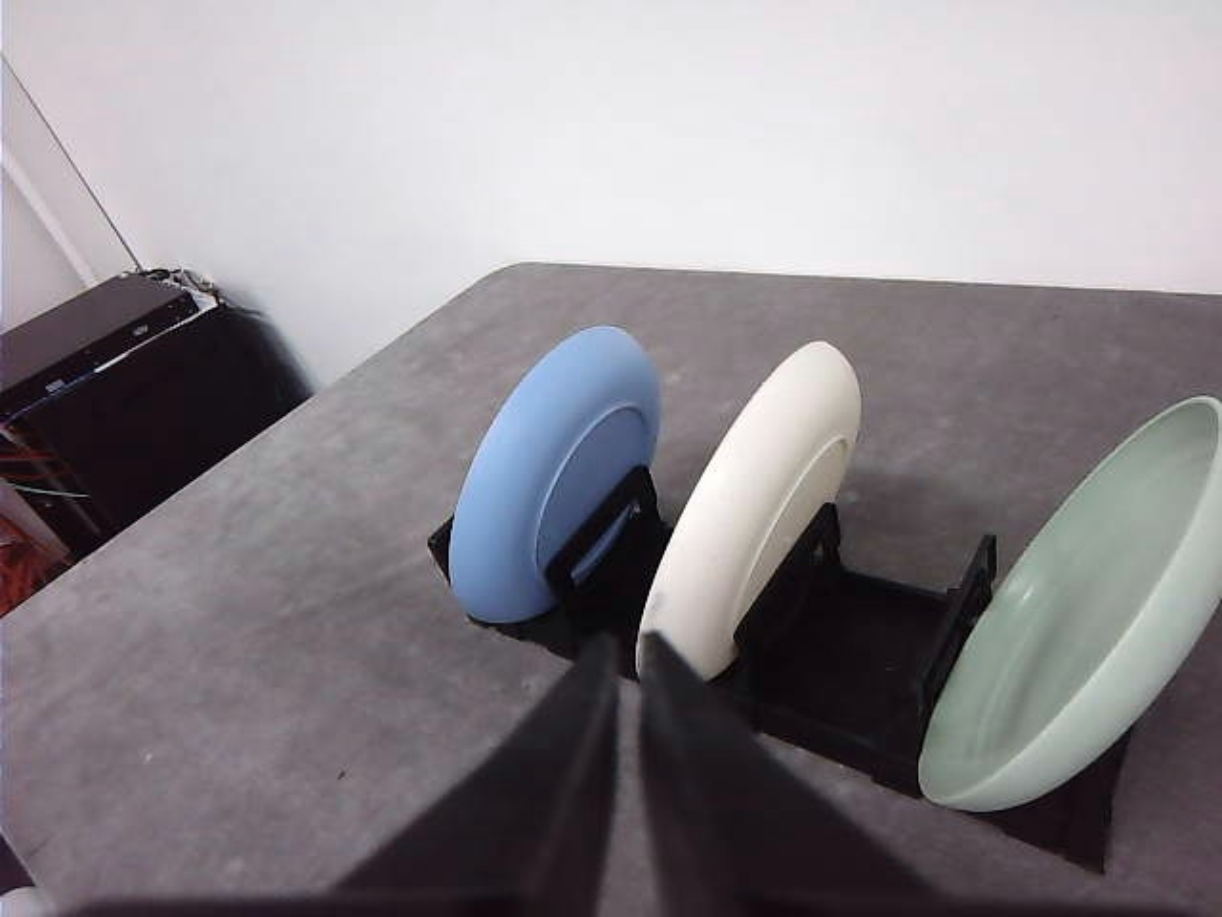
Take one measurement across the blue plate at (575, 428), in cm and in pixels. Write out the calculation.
Real span ≈ 18.3 cm
Edges: (460, 601), (637, 345)
Span in pixels = sqrt((637 - 460)^2 + (601 - 345)^2) = 311 px
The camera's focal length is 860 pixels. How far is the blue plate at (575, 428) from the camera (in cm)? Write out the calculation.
Distance = focal length * real span / span in pixels = 860 * 18.3 / 311 = 50.6 cm
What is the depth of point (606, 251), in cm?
103.1
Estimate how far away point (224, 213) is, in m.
1.58
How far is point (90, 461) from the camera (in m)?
1.59
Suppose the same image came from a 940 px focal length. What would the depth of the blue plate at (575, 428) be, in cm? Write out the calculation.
Distance = focal length * real span / span in pixels = 940 * 18.3 / 311 = 55.3 cm
